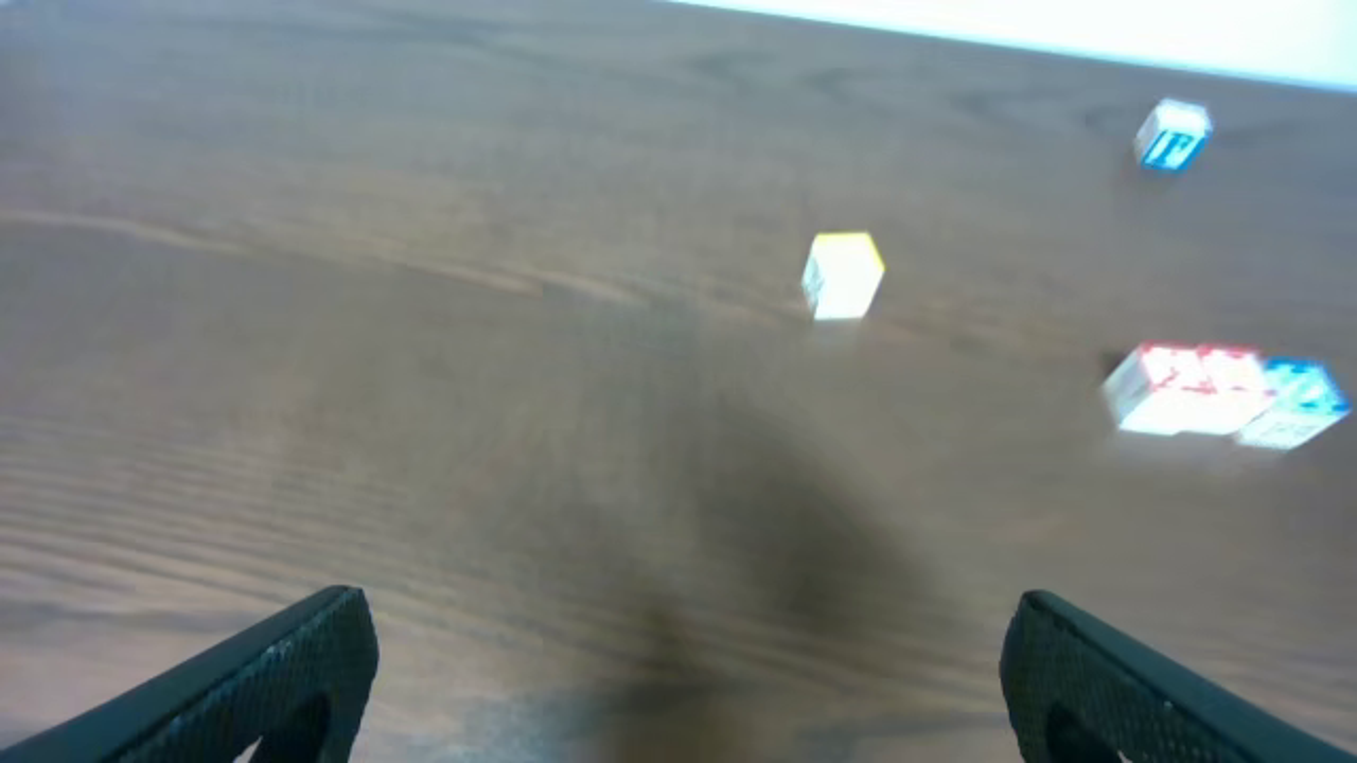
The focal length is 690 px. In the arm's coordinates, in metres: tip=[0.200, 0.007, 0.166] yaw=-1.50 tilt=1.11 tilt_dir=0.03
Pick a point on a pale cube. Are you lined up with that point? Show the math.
Pale cube: pixel (1307, 410)
Spot straight below the gripper: below the picture
Offset right in the picture: about 0.301 m
Offset up in the picture: about 0.154 m
Picture right, in the arm's axes = (cos(yaw), sin(yaw)) = (cos(-1.50), sin(-1.50)) = (0.071, -0.997)
Picture up, in the arm's axes = (-sin(yaw), cos(yaw)) = (0.997, 0.071)
Move = offset right * picture right + offset up * picture up = 0.301 * (0.071, -0.997) + 0.154 * (0.997, 0.071) = (0.175, -0.289) m
Goal = tip + move = (0.200, 0.007) + (0.175, -0.289) = (0.375, -0.282) m
Length of the move = sqrt(0.175^2 + (-0.289)^2) = 0.338 m
Lined up (within 0.02 m)? 0.338 >= 0.02, so no
